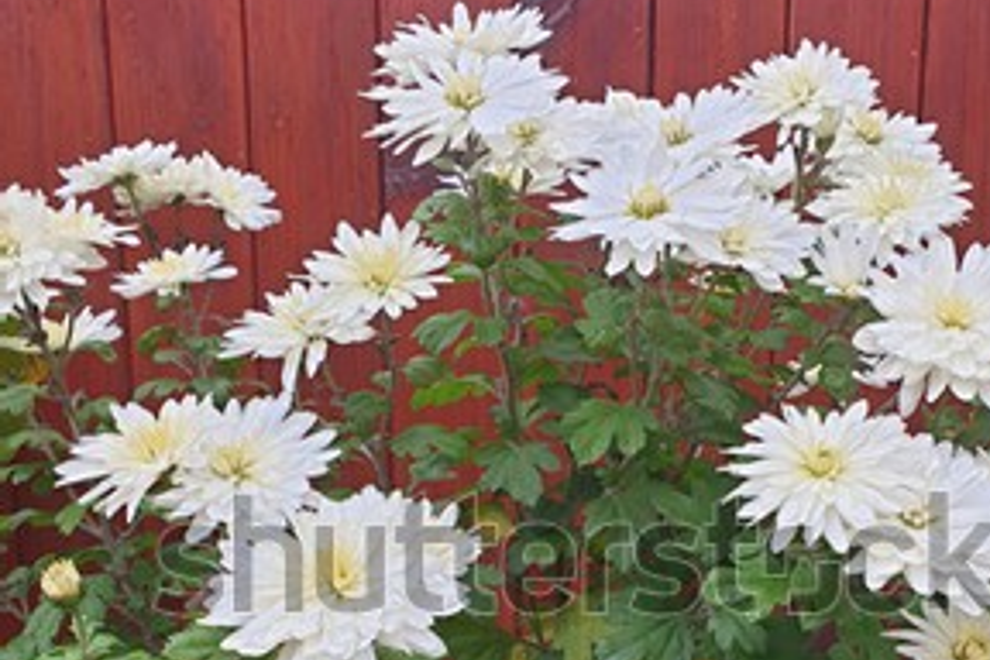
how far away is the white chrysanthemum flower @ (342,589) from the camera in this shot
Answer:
1.30 meters
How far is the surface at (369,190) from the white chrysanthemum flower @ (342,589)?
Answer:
0.73 meters
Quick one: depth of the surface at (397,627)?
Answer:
1.29 meters
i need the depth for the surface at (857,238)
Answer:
1.51 meters
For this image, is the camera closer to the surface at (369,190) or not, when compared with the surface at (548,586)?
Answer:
no
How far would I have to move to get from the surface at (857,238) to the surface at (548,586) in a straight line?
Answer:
0.30 meters
